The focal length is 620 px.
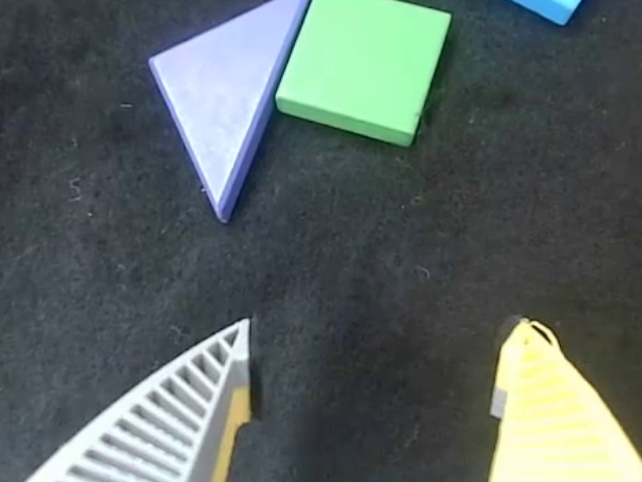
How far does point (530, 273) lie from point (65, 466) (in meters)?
0.118

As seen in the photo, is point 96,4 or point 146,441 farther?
point 96,4

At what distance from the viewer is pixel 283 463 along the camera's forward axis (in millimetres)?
154

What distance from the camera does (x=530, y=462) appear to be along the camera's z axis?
98 millimetres

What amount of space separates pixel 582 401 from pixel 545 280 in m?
0.055

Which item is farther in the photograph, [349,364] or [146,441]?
[349,364]

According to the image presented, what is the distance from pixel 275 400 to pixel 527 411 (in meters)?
0.067

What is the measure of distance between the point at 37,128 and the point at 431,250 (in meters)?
0.112

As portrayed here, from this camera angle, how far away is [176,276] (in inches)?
6.37

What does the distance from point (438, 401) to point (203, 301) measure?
0.064 metres

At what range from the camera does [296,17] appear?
16.7 cm

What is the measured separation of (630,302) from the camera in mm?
159

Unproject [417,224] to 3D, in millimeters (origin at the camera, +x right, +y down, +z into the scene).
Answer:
(25, -4, 163)

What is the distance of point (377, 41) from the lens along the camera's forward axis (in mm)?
163

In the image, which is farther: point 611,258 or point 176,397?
point 611,258

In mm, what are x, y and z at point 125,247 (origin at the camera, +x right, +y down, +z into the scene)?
(-52, 2, 163)

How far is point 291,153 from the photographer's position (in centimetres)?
16.6

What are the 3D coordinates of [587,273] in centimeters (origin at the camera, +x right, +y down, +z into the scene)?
(6.6, 0.8, 16.0)

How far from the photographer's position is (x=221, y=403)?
0.106 m

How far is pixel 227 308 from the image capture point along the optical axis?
16.0 cm
